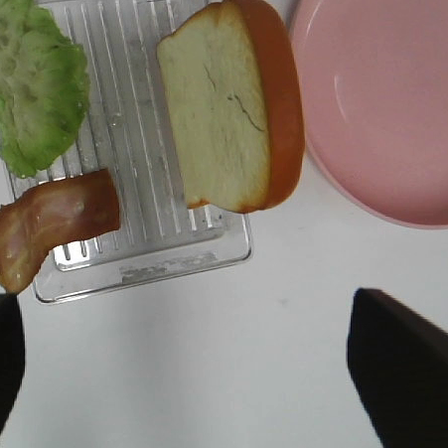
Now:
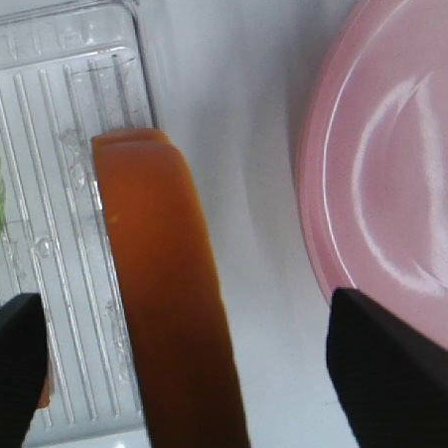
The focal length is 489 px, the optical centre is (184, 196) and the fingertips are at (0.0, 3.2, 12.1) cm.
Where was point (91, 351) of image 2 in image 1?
[146, 192]
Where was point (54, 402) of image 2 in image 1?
[121, 228]
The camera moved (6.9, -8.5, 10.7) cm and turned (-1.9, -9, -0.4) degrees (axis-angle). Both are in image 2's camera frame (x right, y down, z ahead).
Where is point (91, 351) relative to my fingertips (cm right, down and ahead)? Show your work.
In image 1: (146, 192)
Lens distortion: small
With the camera's turn undone = (146, 192) rotated by (1.9, 9, 0.4) degrees = (223, 176)
Disparity in y = 176 - 351 = -175 px
Pixels from centre = 176 - 196 = -20 px
Depth = (focal length * move down - pixels from centre * move ahead) / disparity = (489 * (-8.5) - (-20) * 10.7) / (-175) = (-4156.5 - (-214)) / (-175) = -3942.5 / (-175) = 22.5 cm
Right of the camera = (x - centre x) * depth / focal length = (91 - 184) * 22.5 / 489 = -4.3 cm
Down from the camera = (y - centre y) * depth / focal length = (351 - 196) * 22.5 / 489 = 7.1 cm
From the fingertips = (right, down, depth) - fingertips = (-4.3, 7.1, 22.5) - (0.0, 3.2, 12.1) = (-4.3, 3.9, 10.4) cm
Between the fingers? no
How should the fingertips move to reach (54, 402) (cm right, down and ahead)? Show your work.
In image 1: (121, 228)
Lens distortion: small
With the camera's turn undone = (121, 228) rotated by (1.9, 9, 0.4) degrees = (198, 211)
Disparity in y = 211 - 402 = -191 px
Pixels from centre = 211 - 196 = 15 px
Depth = (focal length * move down - pixels from centre * move ahead) / disparity = (489 * (-8.5) - 15 * 10.7) / (-191) = (-4156.5 - 160.5) / (-191) = -4317 / (-191) = 22.6 cm
Right of the camera = (x - centre x) * depth / focal length = (54 - 184) * 22.6 / 489 = -6.0 cm
Down from the camera = (y - centre y) * depth / focal length = (402 - 196) * 22.6 / 489 = 9.5 cm
From the fingertips = (right, down, depth) - fingertips = (-6.0, 9.5, 22.6) - (0.0, 3.2, 12.1) = (-6.0, 6.3, 10.5) cm
Between the fingers? no
